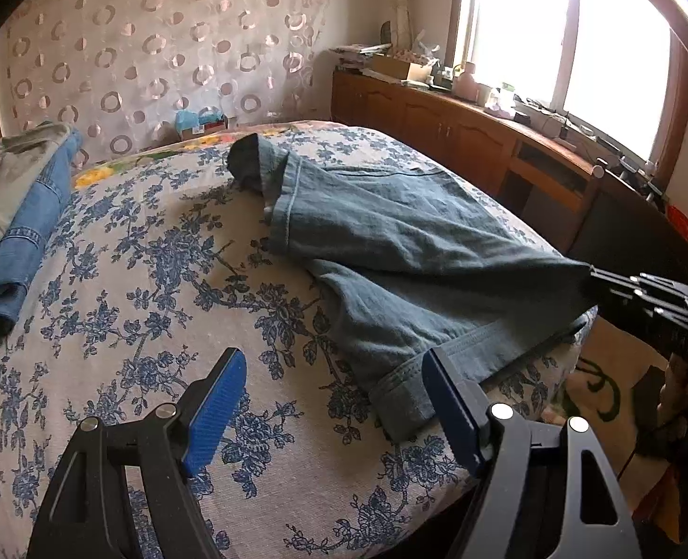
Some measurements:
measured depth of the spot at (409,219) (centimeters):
22.8
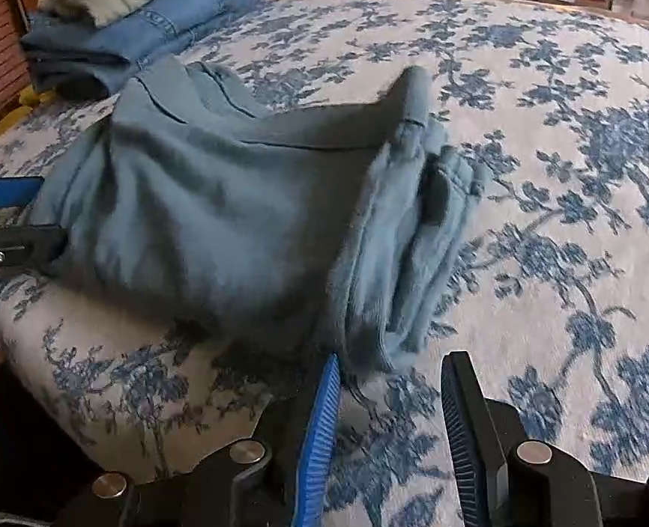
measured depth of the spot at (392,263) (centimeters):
15.3
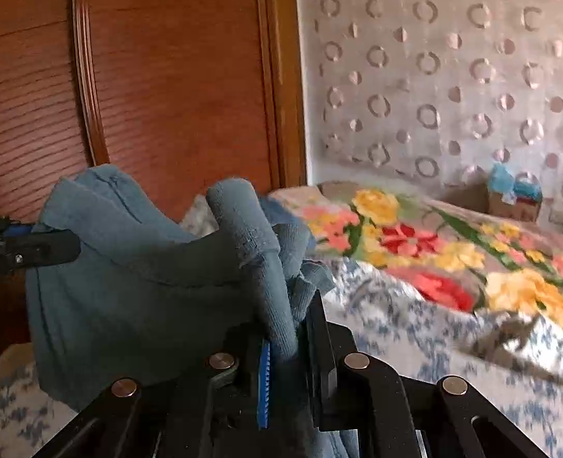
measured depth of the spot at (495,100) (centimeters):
134.0
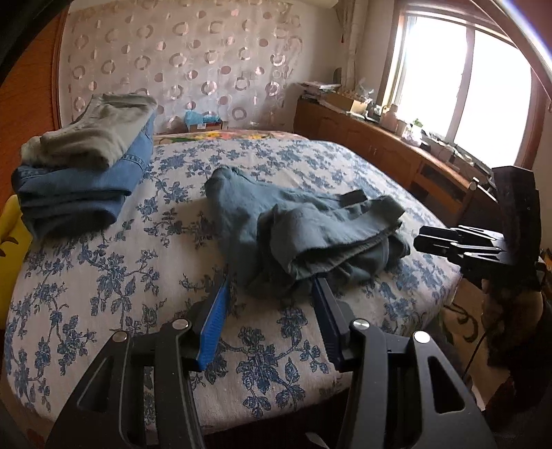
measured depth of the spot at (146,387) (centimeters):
9.3
